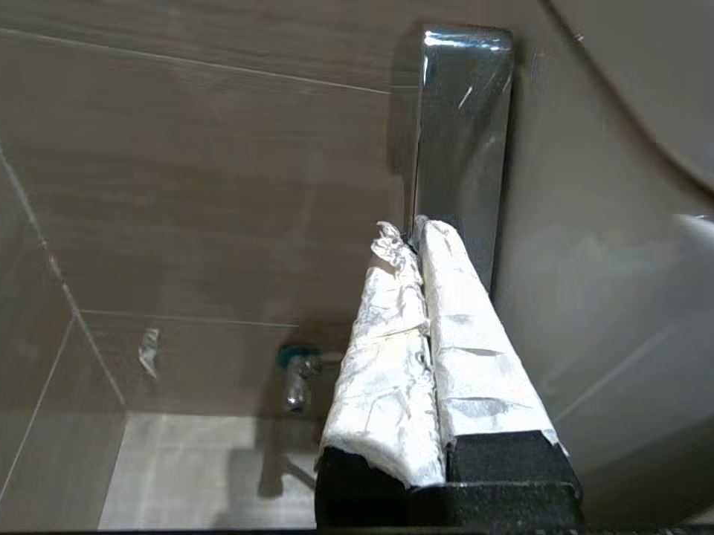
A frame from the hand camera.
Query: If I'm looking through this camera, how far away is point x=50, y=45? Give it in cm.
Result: ~29.5 cm
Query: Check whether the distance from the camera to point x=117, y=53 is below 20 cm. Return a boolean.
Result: False
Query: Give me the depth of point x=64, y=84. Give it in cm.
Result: ~31.4 cm
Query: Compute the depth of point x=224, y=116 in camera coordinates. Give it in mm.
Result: ~334 mm
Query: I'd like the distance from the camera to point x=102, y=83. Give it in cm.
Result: ~31.4 cm
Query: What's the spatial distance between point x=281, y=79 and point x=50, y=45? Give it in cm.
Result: ~13.8 cm
